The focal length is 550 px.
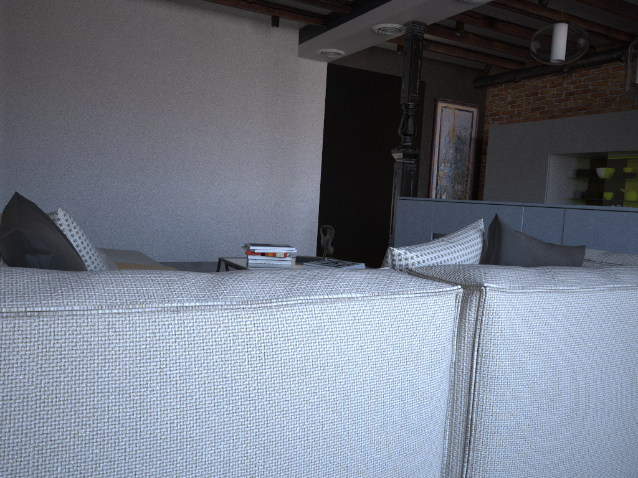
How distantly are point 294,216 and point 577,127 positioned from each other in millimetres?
3260

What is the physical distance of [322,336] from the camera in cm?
93

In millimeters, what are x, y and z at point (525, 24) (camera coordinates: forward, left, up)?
(5802, -2169, 2292)

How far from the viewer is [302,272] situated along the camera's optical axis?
1.05m

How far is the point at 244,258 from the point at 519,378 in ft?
7.65

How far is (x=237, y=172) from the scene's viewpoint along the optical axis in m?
6.27

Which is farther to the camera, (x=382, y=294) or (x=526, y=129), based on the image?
(x=526, y=129)

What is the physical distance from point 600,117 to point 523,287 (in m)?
5.20

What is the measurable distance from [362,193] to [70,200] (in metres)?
4.52

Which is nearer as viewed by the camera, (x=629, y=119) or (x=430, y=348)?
(x=430, y=348)

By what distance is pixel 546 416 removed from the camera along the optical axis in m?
1.18

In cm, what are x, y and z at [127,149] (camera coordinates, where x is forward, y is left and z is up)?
(568, 197, 96)

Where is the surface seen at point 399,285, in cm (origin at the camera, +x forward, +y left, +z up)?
(106, -15, -8)

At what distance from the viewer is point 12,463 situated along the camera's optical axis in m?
0.71

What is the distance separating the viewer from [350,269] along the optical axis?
1102mm

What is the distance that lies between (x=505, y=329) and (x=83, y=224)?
17.1 ft

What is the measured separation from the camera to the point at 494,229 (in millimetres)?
1593

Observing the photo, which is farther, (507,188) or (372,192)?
(372,192)

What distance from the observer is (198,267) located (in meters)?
5.67

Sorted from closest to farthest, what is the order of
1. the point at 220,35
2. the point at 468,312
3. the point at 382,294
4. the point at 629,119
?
the point at 382,294, the point at 468,312, the point at 629,119, the point at 220,35

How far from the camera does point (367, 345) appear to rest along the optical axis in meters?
0.98

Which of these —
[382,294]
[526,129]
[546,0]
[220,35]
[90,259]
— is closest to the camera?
[382,294]

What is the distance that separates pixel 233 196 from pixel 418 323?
5406 mm
